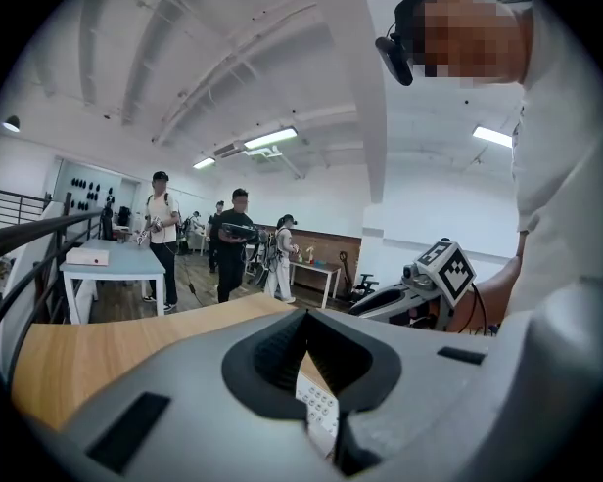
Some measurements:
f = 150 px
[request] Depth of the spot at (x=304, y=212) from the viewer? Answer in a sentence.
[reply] In camera coordinates, the spot at (x=304, y=212) has a depth of 356.3 centimetres.
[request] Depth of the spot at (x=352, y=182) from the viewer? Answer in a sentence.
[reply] In camera coordinates, the spot at (x=352, y=182) has a depth of 308.4 centimetres.
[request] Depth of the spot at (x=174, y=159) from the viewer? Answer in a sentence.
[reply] In camera coordinates, the spot at (x=174, y=159) has a depth of 367.5 centimetres.
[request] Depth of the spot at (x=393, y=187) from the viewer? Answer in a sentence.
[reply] In camera coordinates, the spot at (x=393, y=187) has a depth of 261.0 centimetres.
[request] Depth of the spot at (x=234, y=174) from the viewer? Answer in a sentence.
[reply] In camera coordinates, the spot at (x=234, y=174) has a depth of 486.0 centimetres.
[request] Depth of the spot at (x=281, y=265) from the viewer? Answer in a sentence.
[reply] In camera coordinates, the spot at (x=281, y=265) has a depth of 244.9 centimetres.
